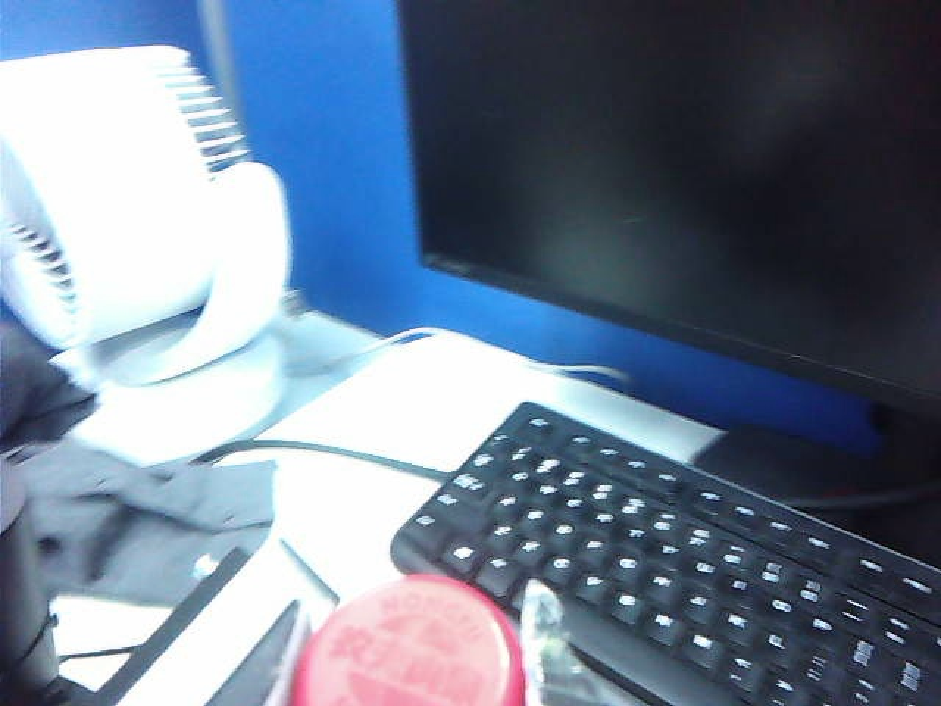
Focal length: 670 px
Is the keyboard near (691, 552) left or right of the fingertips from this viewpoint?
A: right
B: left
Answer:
A
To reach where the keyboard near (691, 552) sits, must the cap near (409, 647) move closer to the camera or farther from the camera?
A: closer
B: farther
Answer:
B
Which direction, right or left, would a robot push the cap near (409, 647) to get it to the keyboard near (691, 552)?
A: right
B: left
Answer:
A
